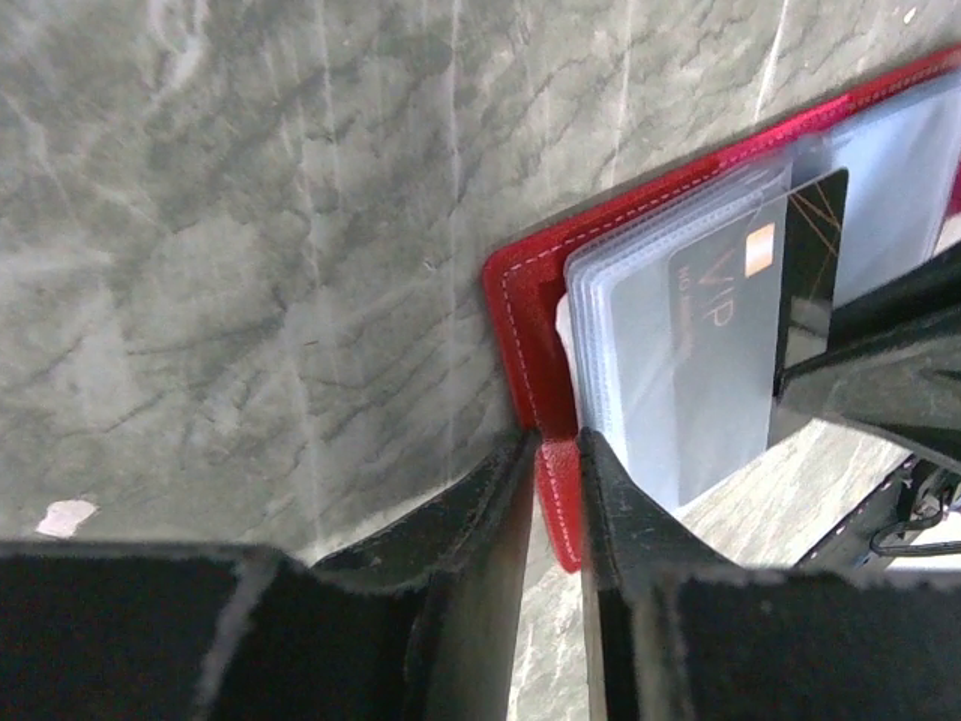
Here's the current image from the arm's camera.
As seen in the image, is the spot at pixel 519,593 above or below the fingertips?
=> Below.
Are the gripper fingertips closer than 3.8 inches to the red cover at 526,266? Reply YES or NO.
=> YES.
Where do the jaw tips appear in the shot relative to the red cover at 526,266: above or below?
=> Below.
